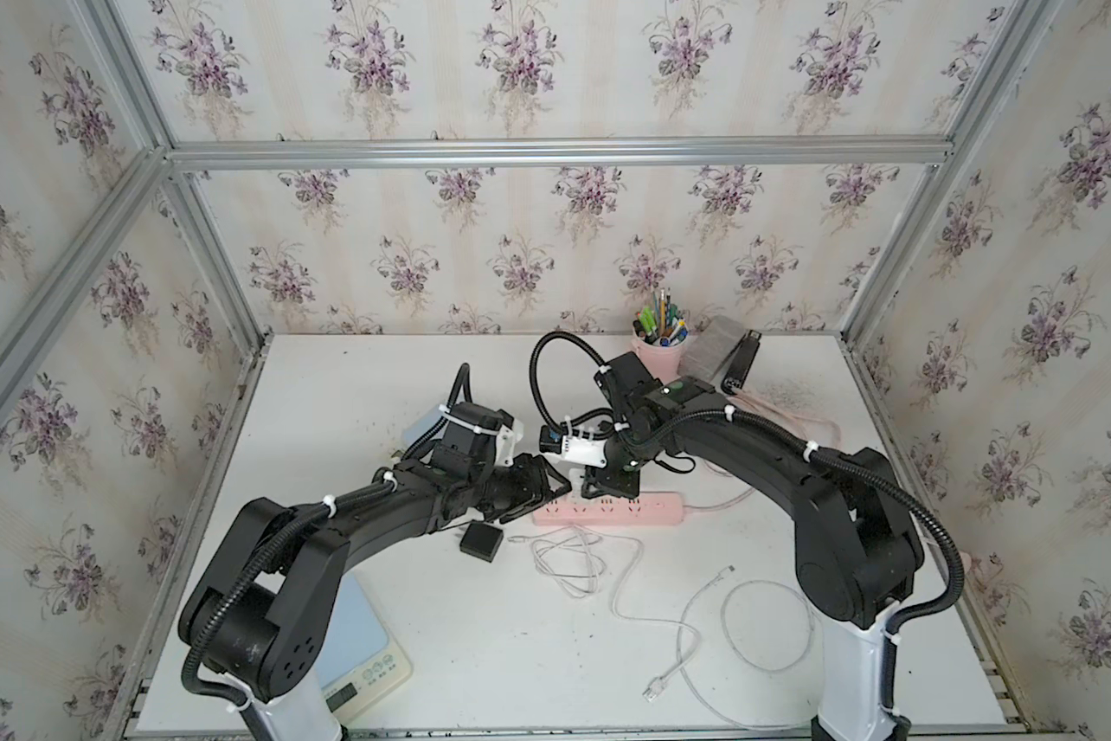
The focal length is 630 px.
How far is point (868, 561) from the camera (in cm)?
52.9
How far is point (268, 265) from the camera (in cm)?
112.7
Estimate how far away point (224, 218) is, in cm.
105.3
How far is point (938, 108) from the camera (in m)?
0.941
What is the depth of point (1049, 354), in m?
0.831
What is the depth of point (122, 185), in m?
0.857
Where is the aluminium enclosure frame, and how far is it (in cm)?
(174, 153), 93.5 cm
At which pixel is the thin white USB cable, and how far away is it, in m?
(684, 610), 0.883 m
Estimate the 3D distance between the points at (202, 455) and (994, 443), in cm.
125.4
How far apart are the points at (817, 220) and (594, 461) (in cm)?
61.4
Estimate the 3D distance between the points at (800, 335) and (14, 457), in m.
1.241
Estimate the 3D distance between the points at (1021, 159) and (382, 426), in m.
1.022
